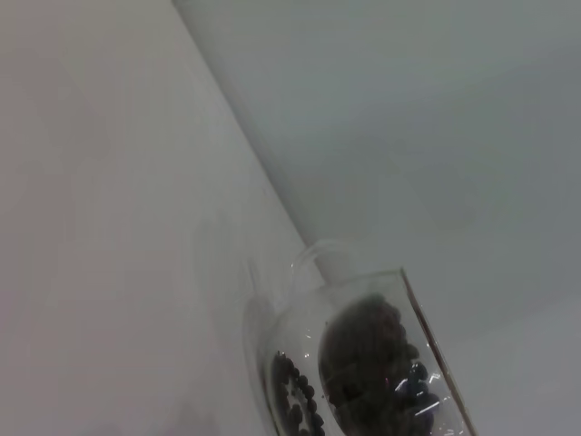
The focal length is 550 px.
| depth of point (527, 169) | 501 millimeters |
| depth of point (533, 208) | 520 millimeters |
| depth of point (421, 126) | 483 millimeters |
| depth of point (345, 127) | 486 millimeters |
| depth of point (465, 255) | 546 millimeters |
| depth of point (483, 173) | 504 millimeters |
